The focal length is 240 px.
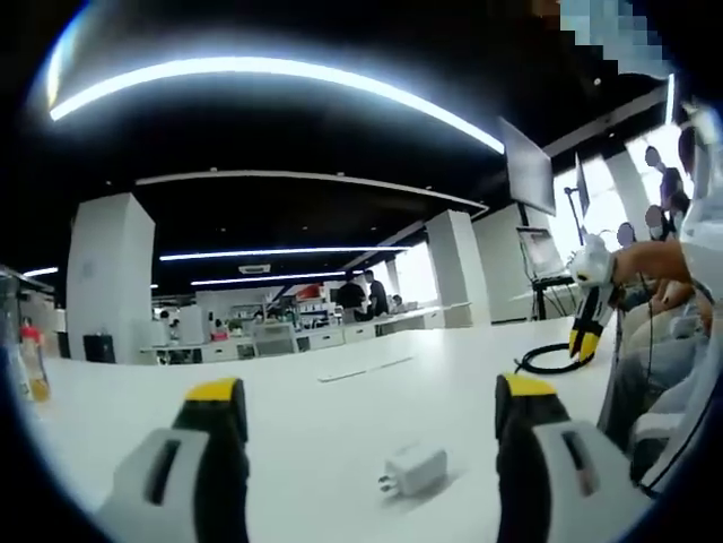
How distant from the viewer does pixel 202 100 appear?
1.39m

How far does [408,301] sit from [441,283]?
166.9 cm

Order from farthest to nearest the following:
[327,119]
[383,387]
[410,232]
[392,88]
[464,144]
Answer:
[410,232], [464,144], [327,119], [392,88], [383,387]

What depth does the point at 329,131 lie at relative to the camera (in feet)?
7.89

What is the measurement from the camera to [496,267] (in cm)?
509.7

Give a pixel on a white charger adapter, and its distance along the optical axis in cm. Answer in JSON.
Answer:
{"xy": [415, 467], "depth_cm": 14.0}

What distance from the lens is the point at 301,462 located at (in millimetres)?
207

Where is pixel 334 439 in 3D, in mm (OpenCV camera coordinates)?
(-43, 230, 264)

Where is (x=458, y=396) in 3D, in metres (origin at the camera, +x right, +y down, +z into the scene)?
(0.153, 0.209, 0.338)

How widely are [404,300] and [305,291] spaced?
2.80 m

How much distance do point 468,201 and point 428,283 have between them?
2437 mm

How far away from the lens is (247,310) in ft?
19.39

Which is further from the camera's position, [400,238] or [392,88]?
[400,238]

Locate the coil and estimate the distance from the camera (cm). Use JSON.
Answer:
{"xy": [552, 360], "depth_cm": 33.2}

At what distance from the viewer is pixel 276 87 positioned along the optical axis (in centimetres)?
161.8

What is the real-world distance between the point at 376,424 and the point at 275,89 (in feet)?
8.26

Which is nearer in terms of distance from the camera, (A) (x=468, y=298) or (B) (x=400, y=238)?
(A) (x=468, y=298)

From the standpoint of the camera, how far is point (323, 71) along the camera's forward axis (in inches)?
52.49

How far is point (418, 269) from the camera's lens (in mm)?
6432

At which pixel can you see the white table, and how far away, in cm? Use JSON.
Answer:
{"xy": [339, 417], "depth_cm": 33.8}
